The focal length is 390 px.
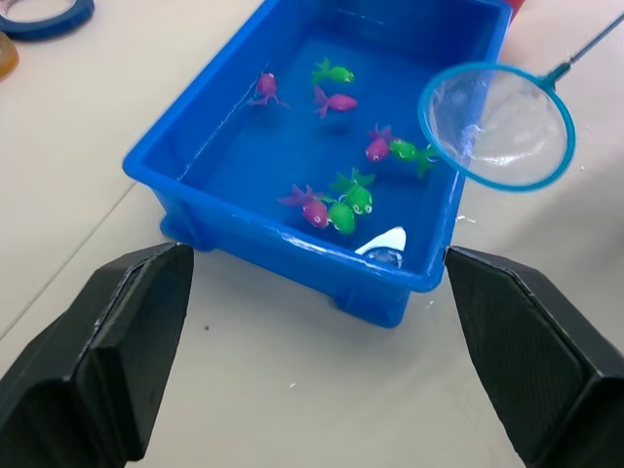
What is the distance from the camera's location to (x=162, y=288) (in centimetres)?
7.4

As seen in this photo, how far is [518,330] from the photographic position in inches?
2.68

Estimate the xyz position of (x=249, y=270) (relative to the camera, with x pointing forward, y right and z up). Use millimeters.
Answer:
(268, -43, -26)

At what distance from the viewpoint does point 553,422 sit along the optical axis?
6.0 cm

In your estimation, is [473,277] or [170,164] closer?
[473,277]

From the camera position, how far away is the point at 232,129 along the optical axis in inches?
12.23

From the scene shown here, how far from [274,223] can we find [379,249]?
0.090m

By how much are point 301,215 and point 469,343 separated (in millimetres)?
202

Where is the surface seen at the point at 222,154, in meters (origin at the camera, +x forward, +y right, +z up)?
(0.302, -0.070, 0.062)

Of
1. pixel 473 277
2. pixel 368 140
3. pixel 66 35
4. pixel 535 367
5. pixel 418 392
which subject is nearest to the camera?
pixel 535 367

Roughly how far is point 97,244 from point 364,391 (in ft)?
0.718

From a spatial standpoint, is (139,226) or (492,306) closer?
(492,306)

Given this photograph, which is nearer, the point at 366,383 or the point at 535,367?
the point at 535,367

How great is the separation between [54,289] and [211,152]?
150mm

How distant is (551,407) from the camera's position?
6.1 centimetres

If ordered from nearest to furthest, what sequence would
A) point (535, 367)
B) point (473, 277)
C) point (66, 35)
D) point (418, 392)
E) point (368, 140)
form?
point (535, 367) → point (473, 277) → point (418, 392) → point (368, 140) → point (66, 35)

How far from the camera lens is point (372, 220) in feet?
0.913

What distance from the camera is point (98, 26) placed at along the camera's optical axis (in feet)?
1.451

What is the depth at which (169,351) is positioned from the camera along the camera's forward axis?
0.256 feet

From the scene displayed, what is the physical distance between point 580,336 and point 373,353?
193mm

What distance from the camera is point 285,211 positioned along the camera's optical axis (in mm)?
281

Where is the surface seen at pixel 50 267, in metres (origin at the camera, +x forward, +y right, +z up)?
(0.280, -0.193, -0.025)

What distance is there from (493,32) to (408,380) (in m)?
0.286
